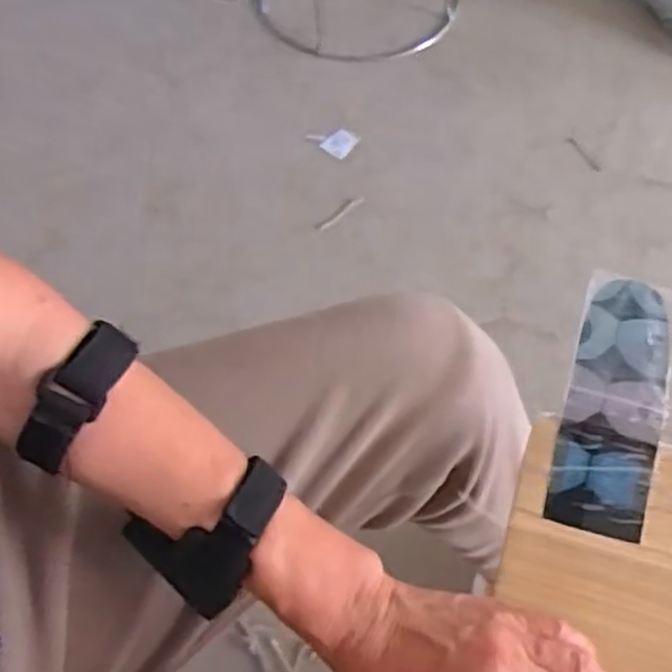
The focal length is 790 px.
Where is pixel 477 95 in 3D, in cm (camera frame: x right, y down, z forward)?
(23.1, -38.7, 125.5)

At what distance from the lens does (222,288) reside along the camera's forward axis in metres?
1.158

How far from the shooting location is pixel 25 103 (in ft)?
4.247

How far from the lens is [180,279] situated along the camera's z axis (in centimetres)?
116.5

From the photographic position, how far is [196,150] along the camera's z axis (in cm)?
124.4

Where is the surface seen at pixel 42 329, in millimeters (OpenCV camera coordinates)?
(-125, -2, 362)

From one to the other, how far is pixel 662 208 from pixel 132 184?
31.56 inches

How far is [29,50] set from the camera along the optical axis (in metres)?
1.322

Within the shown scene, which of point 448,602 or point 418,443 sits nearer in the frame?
point 448,602

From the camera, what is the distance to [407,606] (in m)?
0.401

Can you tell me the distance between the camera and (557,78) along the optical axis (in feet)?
4.020

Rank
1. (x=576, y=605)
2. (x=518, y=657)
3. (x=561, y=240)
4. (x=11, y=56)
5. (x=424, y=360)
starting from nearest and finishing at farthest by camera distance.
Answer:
(x=518, y=657) < (x=576, y=605) < (x=424, y=360) < (x=561, y=240) < (x=11, y=56)

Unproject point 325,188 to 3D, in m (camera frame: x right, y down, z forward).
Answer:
(-0.011, -0.222, 1.209)

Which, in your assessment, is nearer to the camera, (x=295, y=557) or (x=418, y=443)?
(x=295, y=557)

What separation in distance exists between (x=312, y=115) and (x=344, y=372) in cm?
88.5

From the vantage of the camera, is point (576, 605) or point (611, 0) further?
point (611, 0)

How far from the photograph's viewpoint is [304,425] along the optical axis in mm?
489

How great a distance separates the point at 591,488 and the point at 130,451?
266 mm

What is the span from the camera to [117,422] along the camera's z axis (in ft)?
1.210

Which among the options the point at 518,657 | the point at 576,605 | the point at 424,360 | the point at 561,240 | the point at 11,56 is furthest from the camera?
the point at 11,56

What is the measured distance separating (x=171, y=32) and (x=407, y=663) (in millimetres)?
1247

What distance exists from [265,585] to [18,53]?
1.172 m

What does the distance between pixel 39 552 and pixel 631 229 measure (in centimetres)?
96.4
